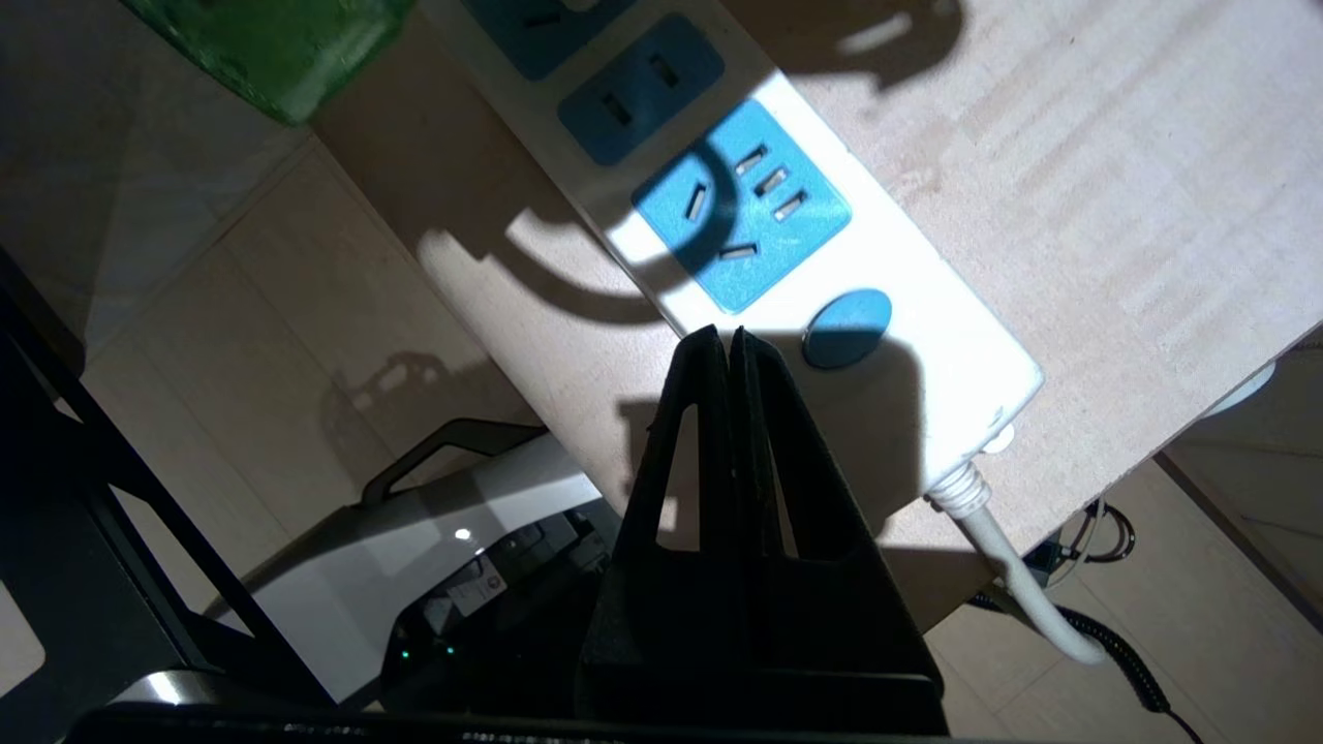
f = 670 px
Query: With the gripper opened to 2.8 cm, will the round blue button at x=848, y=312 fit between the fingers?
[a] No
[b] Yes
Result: [b]
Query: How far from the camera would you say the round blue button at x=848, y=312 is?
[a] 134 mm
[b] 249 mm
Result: [a]
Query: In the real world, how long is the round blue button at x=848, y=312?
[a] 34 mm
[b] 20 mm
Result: [b]
